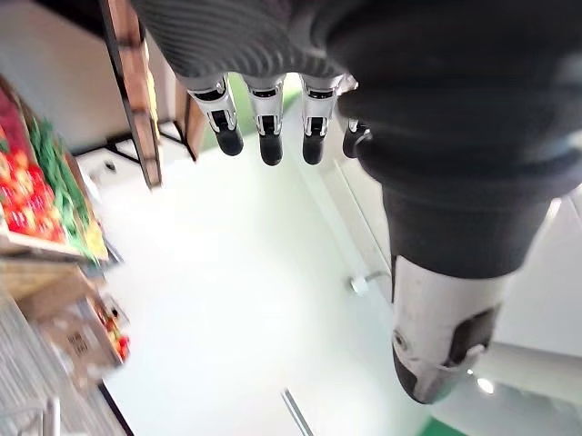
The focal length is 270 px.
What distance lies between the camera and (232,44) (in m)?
0.077

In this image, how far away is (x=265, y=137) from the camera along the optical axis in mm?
191

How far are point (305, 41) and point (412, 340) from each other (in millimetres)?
97

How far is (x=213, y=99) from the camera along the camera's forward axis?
0.135 m

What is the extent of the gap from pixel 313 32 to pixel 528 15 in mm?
39

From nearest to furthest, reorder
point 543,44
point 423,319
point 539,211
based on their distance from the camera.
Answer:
point 543,44
point 539,211
point 423,319

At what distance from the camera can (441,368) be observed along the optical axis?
9.5 centimetres

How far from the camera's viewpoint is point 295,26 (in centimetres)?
6.3

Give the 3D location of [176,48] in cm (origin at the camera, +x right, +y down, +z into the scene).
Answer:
(-3.7, -5.4, 8.3)

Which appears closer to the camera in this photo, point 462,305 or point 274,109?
point 462,305

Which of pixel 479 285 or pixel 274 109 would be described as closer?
pixel 479 285

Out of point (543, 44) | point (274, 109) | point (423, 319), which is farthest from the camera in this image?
point (274, 109)

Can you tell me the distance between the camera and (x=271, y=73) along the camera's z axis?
8.6 centimetres

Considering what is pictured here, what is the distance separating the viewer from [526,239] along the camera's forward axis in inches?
2.71

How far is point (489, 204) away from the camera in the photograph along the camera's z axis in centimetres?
6.2

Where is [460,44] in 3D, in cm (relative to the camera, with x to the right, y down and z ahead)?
(2.7, -3.0, 4.6)

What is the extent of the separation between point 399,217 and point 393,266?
22 mm

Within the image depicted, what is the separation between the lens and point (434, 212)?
69 millimetres

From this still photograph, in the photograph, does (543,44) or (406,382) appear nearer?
(543,44)

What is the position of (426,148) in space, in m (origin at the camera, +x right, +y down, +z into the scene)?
(0.028, -0.017, 0.061)

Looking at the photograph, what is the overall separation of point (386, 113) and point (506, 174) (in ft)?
0.091

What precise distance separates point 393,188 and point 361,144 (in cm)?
1.5
